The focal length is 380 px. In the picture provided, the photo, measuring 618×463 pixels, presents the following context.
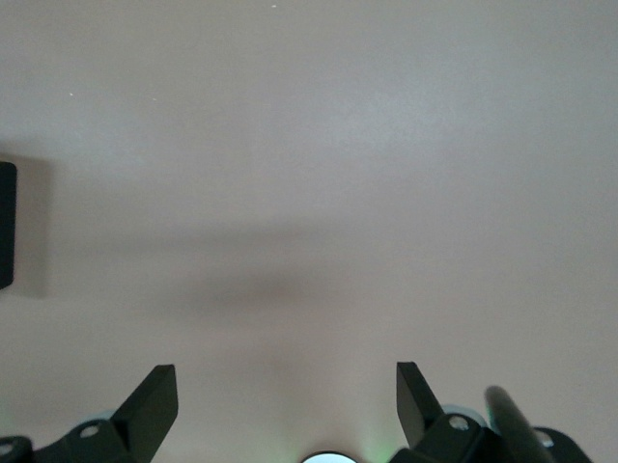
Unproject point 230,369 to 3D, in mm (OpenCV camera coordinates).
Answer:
(-150, 254, 690)

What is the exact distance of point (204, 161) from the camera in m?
0.625

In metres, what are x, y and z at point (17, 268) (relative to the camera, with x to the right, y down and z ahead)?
(-0.536, 0.065, 0.675)

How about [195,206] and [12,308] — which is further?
[12,308]

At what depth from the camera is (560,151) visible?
1.944 ft

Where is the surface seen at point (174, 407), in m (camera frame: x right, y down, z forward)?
(-0.055, 0.071, 0.150)

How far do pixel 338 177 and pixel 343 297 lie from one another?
0.207 metres

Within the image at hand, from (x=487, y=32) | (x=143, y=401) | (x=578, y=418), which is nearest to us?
(x=143, y=401)

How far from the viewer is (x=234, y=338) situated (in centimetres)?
67.8

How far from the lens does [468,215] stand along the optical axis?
2.028 ft

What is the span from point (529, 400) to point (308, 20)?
0.756 m

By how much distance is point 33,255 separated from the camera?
670 mm

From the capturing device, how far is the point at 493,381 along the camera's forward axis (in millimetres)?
666

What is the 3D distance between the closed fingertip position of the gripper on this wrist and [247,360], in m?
0.559

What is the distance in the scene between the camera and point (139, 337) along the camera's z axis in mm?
688

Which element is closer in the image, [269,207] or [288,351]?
[269,207]

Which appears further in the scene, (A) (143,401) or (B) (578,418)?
(B) (578,418)

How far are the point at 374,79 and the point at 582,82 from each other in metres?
0.322

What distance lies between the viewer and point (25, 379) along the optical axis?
0.716m

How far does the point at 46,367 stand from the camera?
0.709 metres

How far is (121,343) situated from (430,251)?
586 mm

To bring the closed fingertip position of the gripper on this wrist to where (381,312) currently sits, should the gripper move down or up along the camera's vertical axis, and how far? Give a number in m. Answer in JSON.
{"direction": "down", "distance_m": 0.079}

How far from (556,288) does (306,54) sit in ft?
1.873

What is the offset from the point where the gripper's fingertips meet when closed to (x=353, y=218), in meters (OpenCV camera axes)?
(0.082, -0.084, 0.465)

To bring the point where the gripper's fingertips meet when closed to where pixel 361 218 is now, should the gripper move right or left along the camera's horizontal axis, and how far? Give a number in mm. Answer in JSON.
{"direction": "right", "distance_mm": 95}

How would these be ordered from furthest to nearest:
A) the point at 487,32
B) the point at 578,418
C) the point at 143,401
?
the point at 578,418 > the point at 487,32 > the point at 143,401

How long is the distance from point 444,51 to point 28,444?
649 millimetres
